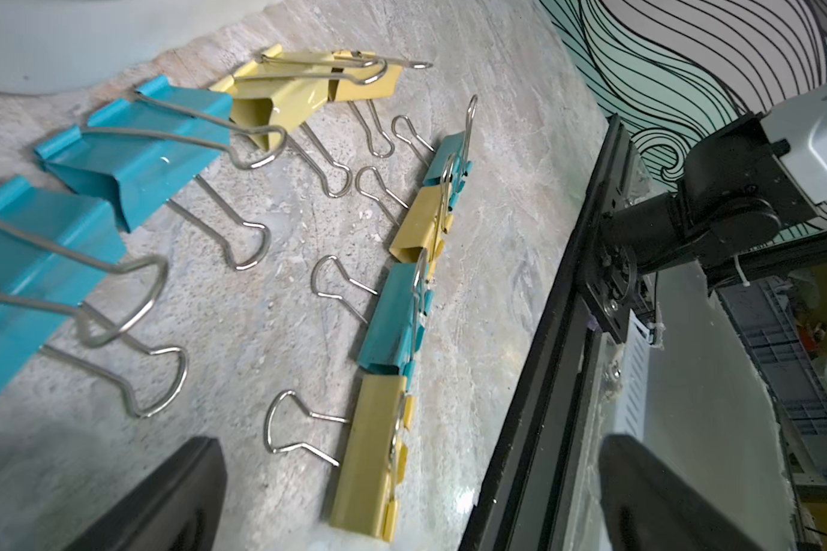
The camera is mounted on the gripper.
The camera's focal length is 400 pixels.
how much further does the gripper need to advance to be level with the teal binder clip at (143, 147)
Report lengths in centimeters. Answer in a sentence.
Measured along the approach axis, the fingertips are short of the teal binder clip at (143, 147) by 5.6 cm.
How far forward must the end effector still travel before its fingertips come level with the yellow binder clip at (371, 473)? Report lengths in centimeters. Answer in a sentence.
The approach depth from the fingertips to the yellow binder clip at (371, 473) is about 2.9 cm.
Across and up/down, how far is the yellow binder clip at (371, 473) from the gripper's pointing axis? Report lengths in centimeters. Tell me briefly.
The gripper should go 1.4 cm left and 5.0 cm down.
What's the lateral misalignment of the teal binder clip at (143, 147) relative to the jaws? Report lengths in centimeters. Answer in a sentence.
The off-center distance of the teal binder clip at (143, 147) from the gripper centerline is 8.0 cm left.
